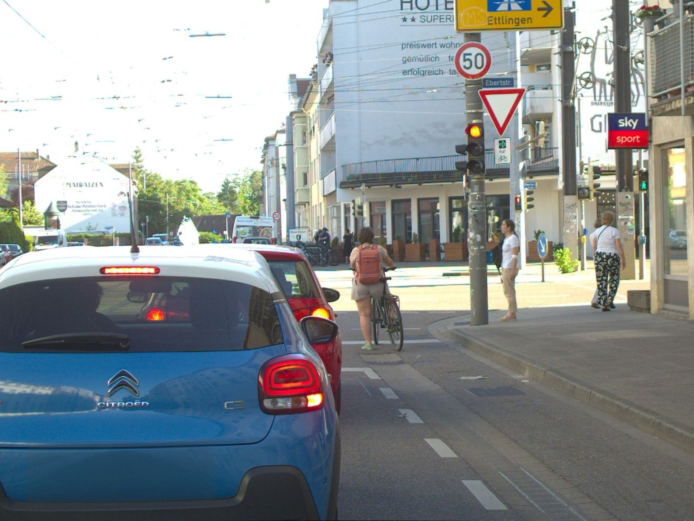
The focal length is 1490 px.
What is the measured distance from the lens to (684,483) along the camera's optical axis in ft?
29.8

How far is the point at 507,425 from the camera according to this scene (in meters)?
12.1

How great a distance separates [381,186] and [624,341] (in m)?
55.8

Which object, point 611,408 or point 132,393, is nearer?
point 132,393

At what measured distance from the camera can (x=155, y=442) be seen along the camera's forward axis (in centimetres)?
556

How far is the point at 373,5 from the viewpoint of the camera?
242 ft

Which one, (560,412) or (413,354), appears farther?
(413,354)

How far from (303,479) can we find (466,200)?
215 ft

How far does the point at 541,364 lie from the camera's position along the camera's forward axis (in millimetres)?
16057

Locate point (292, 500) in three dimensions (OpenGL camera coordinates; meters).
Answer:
(-0.20, -0.90, -5.59)

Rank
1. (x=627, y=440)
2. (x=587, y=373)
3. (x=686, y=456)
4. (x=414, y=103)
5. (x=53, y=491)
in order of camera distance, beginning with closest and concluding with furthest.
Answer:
(x=53, y=491)
(x=686, y=456)
(x=627, y=440)
(x=587, y=373)
(x=414, y=103)

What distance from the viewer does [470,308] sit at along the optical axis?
29.0 meters

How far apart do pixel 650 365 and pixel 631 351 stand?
5.98 feet

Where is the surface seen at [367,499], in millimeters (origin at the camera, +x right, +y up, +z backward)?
(122, -1405, -8824)

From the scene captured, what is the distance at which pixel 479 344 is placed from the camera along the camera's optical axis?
66.1ft

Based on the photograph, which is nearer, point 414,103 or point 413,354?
point 413,354

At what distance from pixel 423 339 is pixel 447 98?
2091 inches

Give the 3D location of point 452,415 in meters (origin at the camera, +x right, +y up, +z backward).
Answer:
(0.93, -1.36, -13.11)

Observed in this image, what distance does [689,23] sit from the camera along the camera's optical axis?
69.2 feet

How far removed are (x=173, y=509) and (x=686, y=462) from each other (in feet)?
17.3

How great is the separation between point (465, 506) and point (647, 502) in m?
1.04

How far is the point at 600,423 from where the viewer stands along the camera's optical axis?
1200 centimetres

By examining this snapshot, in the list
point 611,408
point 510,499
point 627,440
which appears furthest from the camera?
point 611,408
